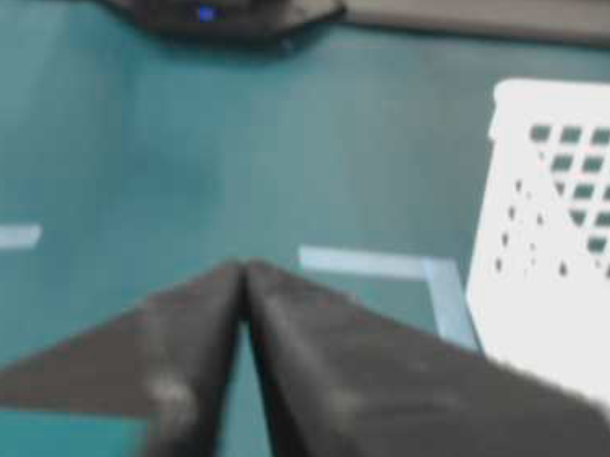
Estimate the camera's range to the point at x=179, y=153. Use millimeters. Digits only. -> 638
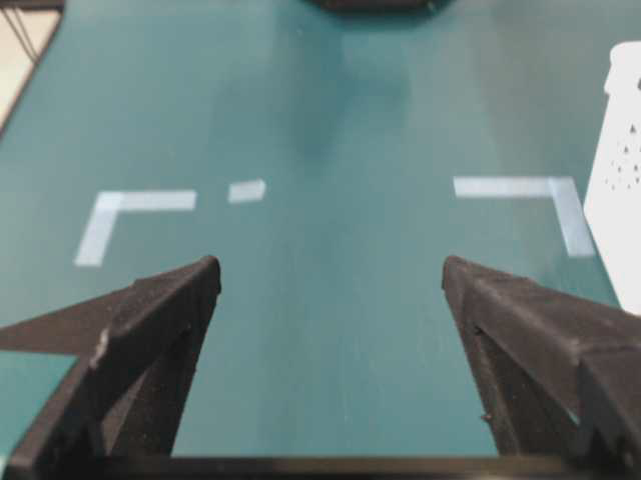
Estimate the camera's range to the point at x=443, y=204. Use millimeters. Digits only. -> 468
